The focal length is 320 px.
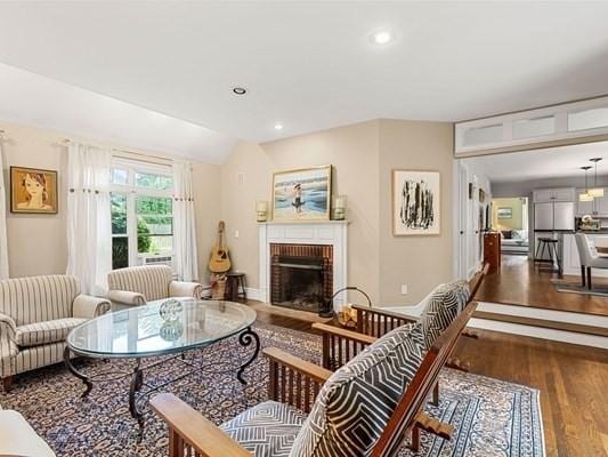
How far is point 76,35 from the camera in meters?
2.41

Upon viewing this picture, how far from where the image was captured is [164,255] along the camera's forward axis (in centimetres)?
540

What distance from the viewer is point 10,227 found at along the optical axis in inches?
146

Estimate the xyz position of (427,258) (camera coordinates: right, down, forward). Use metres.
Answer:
(1.70, 0.42, 4.42)

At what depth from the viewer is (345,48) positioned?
8.48 ft

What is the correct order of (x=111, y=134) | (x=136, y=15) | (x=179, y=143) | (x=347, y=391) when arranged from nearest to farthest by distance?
(x=347, y=391)
(x=136, y=15)
(x=111, y=134)
(x=179, y=143)

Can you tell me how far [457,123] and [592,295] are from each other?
3.31 m

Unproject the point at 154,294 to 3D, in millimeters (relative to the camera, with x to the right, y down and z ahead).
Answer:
(-1858, 816, 4018)

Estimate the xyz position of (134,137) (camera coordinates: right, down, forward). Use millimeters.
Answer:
(-2495, -1333, 4746)

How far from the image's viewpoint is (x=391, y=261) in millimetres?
4348

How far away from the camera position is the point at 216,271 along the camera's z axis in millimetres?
5691

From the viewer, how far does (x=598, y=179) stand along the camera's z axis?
27.6 ft

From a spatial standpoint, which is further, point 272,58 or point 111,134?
point 111,134

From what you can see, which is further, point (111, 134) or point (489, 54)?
point (111, 134)

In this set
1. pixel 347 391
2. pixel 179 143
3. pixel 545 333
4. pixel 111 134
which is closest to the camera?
pixel 347 391

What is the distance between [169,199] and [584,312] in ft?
19.7

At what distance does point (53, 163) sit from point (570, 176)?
11.4 metres

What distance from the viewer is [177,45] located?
2547 millimetres

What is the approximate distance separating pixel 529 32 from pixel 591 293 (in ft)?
14.6

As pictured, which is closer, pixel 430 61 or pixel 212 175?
pixel 430 61

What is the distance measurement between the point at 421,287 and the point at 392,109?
7.80 ft

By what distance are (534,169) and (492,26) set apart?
6.58 metres

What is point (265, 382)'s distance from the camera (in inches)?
101
